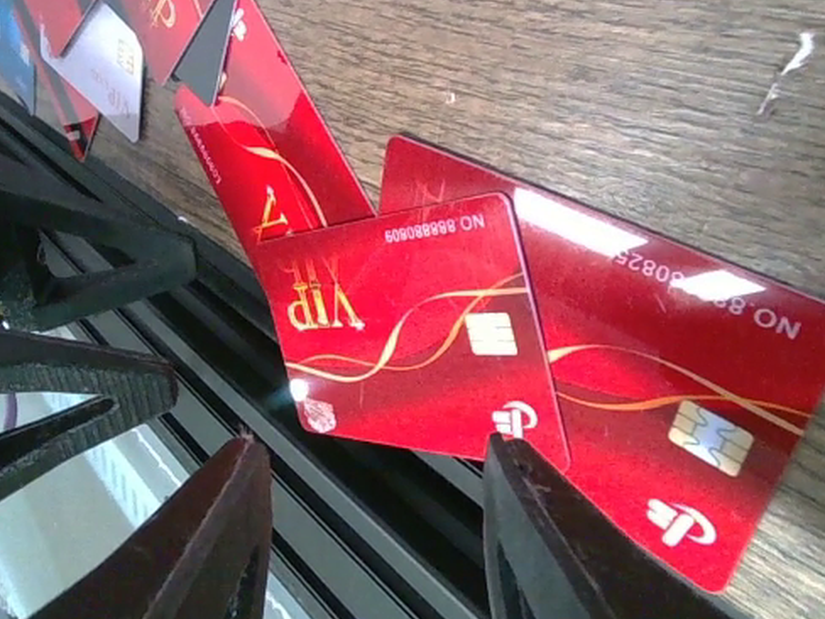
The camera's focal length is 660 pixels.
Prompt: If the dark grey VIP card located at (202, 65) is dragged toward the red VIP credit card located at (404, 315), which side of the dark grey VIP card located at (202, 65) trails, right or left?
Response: Left.

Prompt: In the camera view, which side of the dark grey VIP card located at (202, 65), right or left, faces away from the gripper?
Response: Left.

